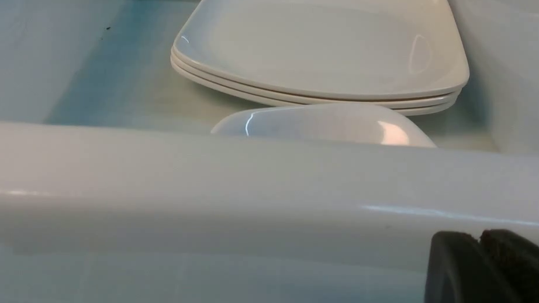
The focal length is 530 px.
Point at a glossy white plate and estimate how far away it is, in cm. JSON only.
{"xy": [291, 34], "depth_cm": 47.1}
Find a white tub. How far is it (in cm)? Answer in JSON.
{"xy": [153, 230], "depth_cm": 12.5}
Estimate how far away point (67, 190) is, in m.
0.123
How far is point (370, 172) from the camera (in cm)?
12.9
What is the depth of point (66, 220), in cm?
12.5
